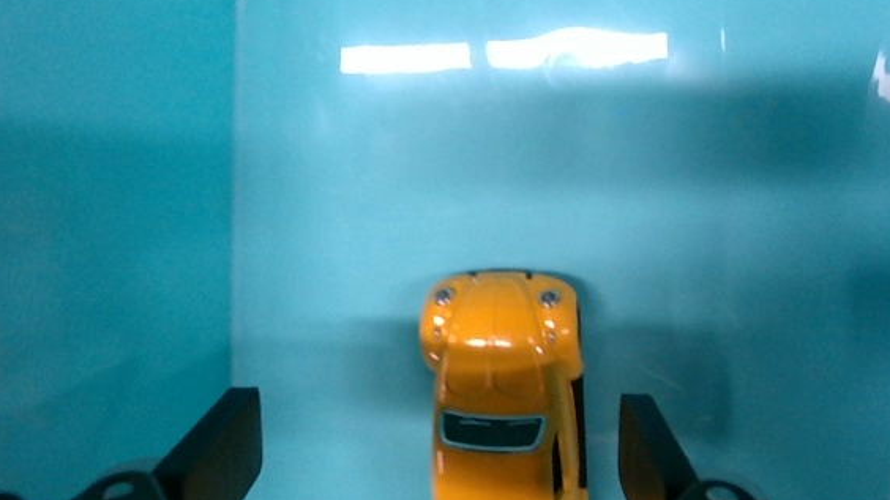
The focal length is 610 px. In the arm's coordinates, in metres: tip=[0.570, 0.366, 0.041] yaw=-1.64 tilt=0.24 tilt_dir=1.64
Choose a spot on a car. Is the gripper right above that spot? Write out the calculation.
Car: pixel (504, 445)
Spot straight below the gripper: (454, 407)
Gap right in the picture ≈ 0.015 m
Gap up in the picture ≈ -0.009 m
Picture right, in the arm's axes = (cos(yaw), sin(yaw)) = (cos(-1.64), sin(-1.64)) = (-0.069, -0.998)
Picture up, in the arm's axes = (-sin(yaw), cos(yaw)) = (0.998, -0.069)
Move = gap right * picture right + gap up * picture up = 0.015 * (-0.069, -0.998) + (-0.009) * (0.998, -0.069) = (-0.010, -0.014) m
Target = tip + move = (0.570, 0.366) + (-0.010, -0.014) = (0.560, 0.352) m
Distance to move = sqrt((-0.010)^2 + (-0.014)^2) = 0.017 m
Lined up (within 0.02 m)? 0.017 < 0.02, so yes
